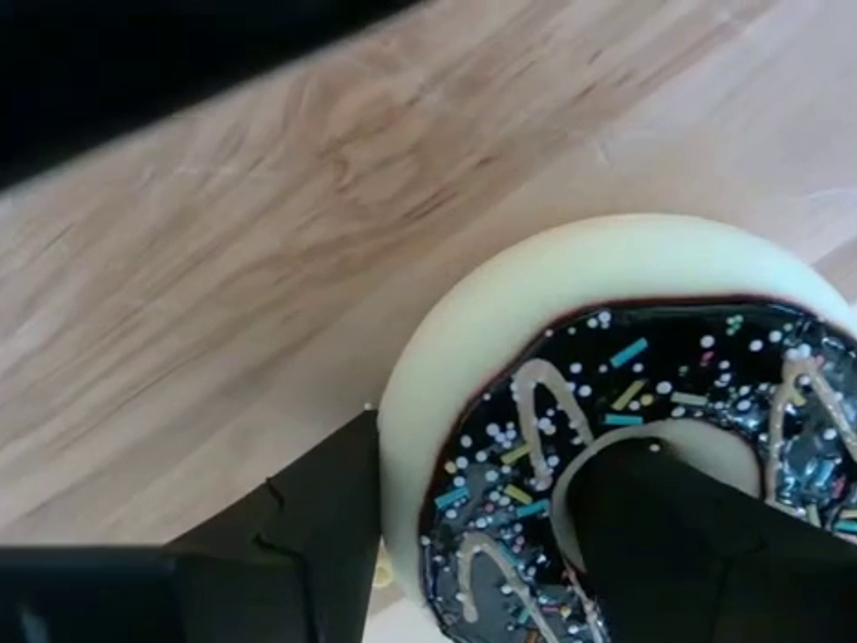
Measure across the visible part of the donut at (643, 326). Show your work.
Physical size ≈ 7.8 cm
Edge pixels: (385, 536), (849, 312)
Apparent size = √((849 - 385)² + (536 - 312)²) = 515 px
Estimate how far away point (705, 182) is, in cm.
9.7
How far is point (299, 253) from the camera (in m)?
0.097
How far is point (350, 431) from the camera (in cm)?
9.3
